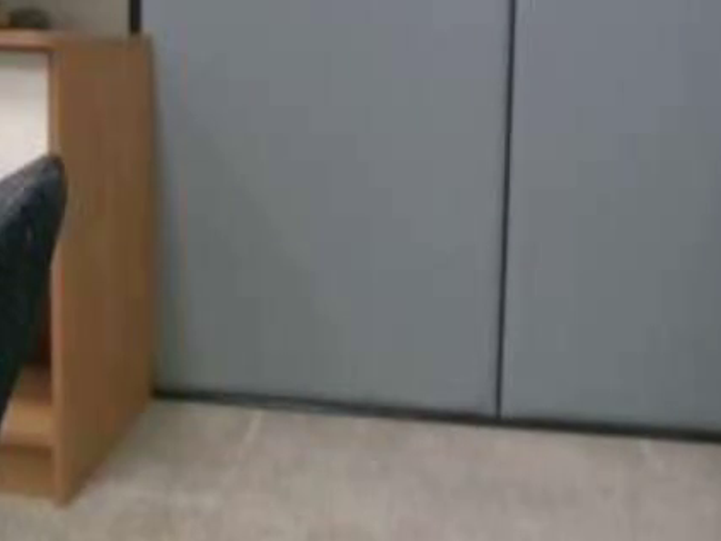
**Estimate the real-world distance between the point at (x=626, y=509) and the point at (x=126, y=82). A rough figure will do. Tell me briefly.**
79 cm or so.

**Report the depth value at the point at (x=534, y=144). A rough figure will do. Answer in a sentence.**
It's roughly 120 cm from the lens.

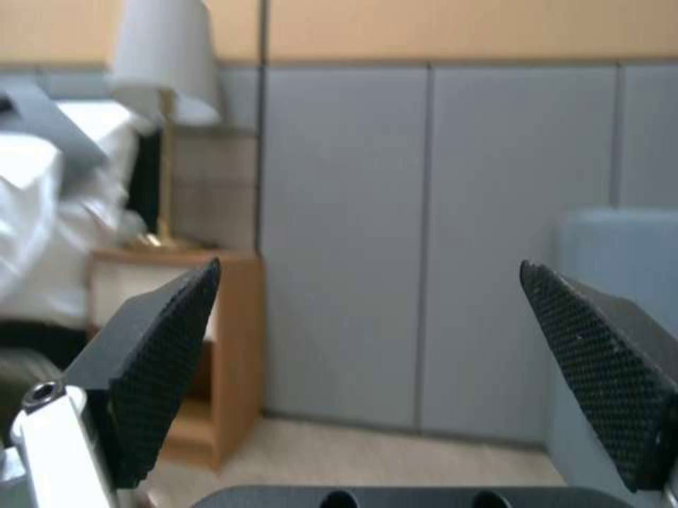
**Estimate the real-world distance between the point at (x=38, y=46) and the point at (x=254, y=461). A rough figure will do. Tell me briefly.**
133 cm or so.

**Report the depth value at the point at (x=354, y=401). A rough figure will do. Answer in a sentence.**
It's roughly 118 cm from the lens.

